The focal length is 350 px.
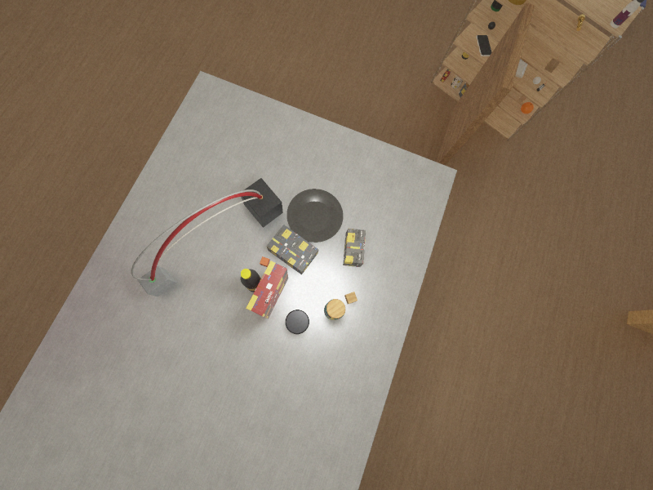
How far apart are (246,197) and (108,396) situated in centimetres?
79.7

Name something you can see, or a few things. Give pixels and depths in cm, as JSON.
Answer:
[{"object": "box", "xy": [268, 290], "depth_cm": 106.4}, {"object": "jar", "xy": [335, 309], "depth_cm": 117.0}, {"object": "plate", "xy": [315, 215], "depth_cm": 135.0}, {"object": "bottle", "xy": [250, 279], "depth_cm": 108.5}]

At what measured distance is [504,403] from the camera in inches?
80.02

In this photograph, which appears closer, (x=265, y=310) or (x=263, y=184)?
(x=265, y=310)

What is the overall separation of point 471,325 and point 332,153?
141.1cm

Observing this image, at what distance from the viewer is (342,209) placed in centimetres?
135.1

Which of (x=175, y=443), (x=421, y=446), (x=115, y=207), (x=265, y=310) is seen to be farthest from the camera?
(x=115, y=207)

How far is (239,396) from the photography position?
3.852 ft

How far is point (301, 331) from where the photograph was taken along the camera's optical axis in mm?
1208

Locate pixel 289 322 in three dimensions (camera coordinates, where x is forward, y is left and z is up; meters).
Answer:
(1.212, 0.129, -0.272)

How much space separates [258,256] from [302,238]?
0.602 feet

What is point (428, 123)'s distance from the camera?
2459mm

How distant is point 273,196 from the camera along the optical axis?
123.4 cm

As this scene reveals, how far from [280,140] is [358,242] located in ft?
1.772

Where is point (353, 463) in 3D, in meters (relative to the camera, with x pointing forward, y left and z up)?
(1.152, -0.088, -0.723)

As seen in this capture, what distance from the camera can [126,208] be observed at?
51.24 inches

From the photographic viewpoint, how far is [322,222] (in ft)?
4.414

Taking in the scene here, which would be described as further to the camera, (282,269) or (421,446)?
(421,446)
